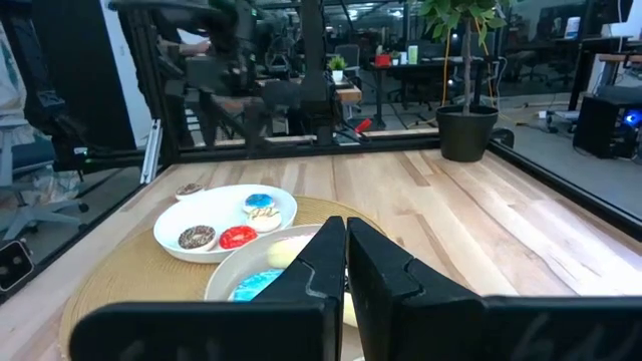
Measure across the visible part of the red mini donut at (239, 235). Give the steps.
Actual span ≈ 4.4 cm
Edges: (220, 244), (252, 228)
Span in pixels = √((252 - 220)² + (244 - 228)²) = 36 px
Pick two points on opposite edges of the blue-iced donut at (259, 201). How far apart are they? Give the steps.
Actual span ≈ 4.4 cm
Edges: (244, 204), (272, 197)
Span in pixels = √((272 - 244)² + (204 - 197)²) = 29 px
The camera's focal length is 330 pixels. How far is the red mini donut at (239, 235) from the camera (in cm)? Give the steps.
Depth = focal length × actual span / span in pixels = 330 × 4.4 / 36 = 40.3 cm
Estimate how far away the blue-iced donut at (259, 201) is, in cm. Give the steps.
Depth = focal length × actual span / span in pixels = 330 × 4.4 / 29 = 50.1 cm
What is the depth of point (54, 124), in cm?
72.9
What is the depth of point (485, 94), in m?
4.111
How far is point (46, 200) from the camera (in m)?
2.213
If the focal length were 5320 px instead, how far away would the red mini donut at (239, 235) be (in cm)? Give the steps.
Depth = focal length × actual span / span in pixels = 5320 × 4.4 / 36 = 650.2 cm
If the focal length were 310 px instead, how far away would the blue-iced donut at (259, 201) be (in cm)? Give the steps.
Depth = focal length × actual span / span in pixels = 310 × 4.4 / 29 = 47.0 cm
